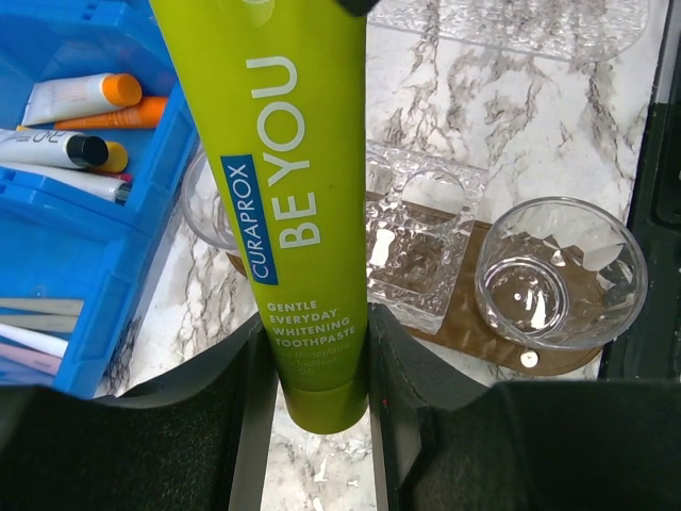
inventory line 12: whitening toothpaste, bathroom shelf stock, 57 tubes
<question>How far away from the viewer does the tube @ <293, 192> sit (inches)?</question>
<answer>3.5 inches</answer>
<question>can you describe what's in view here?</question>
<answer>a dark two-fingered gripper is holding up a green tube with printed text over a light veined surface. a blue bin with several smaller tubes sits on the left, and clear containers and rippled clear pieces are spread out behind and to the right. something black runs along the right edge.</answer>
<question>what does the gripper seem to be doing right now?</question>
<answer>holding a tube of toothpaste</answer>
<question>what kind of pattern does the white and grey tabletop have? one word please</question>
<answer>marbled</answer>
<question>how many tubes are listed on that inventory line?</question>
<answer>the line lists 57 tubes.</answer>
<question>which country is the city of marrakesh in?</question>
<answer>morocco</answer>
